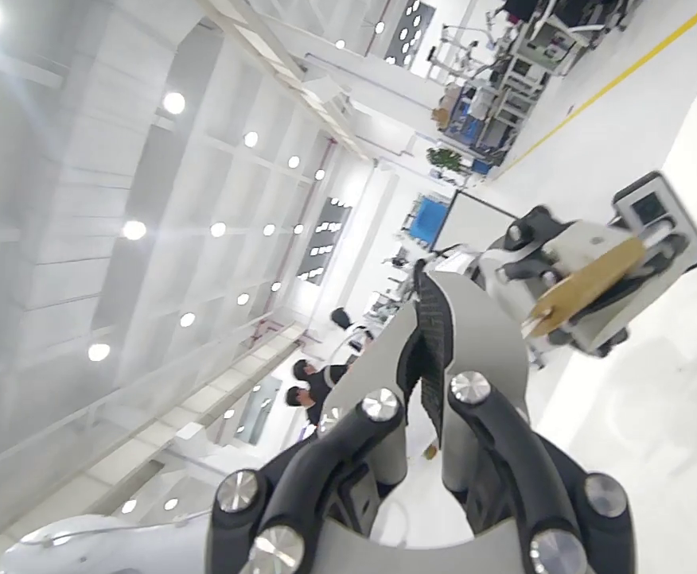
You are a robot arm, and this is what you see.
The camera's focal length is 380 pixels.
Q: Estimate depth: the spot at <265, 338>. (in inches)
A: 278.8 in
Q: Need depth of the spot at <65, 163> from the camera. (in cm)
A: 309.4 cm
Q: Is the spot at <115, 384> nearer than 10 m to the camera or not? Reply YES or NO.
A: YES
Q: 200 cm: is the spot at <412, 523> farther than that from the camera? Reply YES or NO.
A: YES
